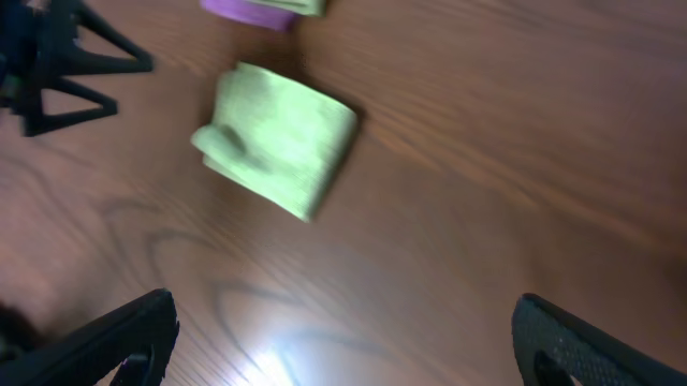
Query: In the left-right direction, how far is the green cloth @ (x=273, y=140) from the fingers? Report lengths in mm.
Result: 74 to the left
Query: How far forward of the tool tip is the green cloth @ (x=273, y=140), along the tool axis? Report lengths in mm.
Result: 288
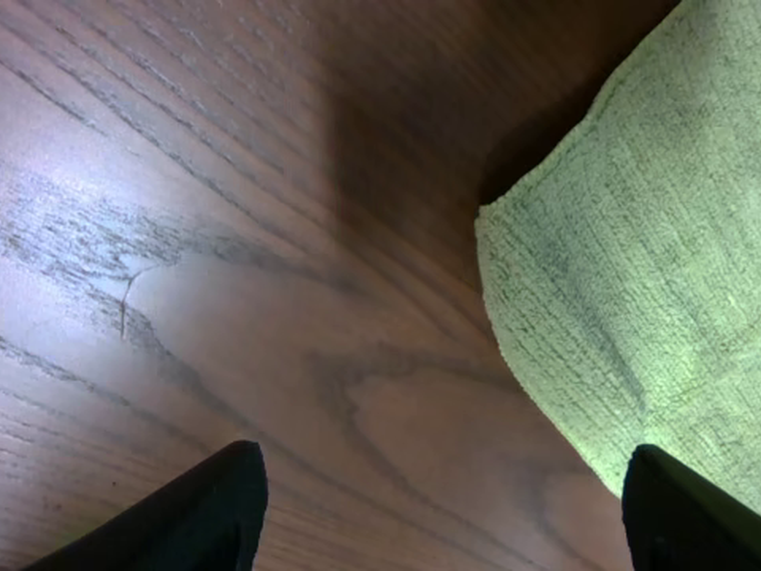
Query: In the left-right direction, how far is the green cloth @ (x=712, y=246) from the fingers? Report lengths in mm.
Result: 117 to the right
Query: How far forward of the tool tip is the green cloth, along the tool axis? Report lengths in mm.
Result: 134
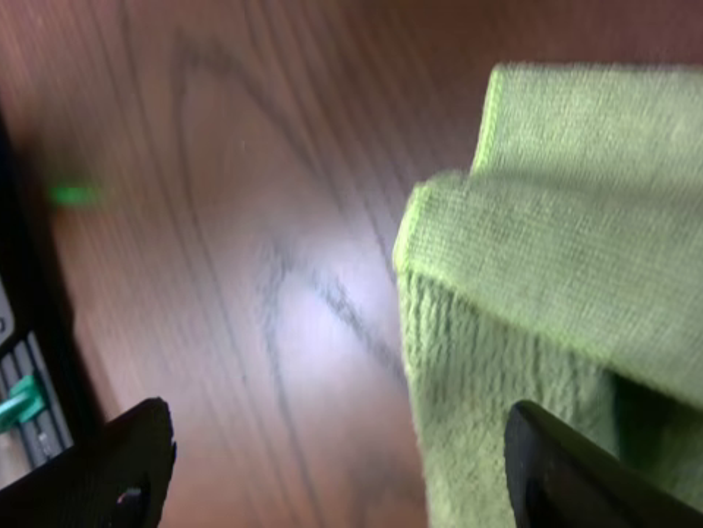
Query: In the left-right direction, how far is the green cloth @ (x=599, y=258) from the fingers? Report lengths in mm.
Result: 57 to the right
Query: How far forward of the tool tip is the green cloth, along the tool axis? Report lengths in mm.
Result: 21
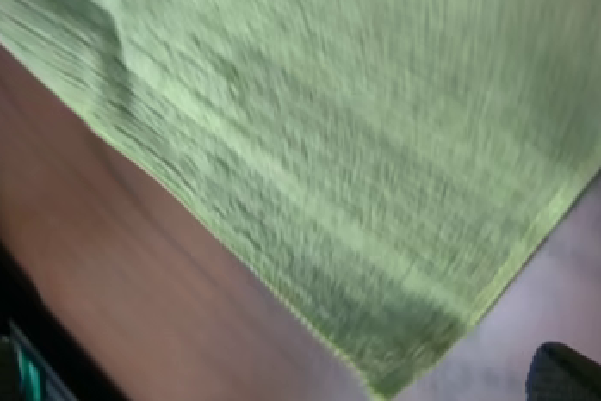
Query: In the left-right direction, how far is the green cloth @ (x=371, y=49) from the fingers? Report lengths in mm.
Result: 26 to the right
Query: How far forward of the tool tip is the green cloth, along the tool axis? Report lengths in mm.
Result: 75
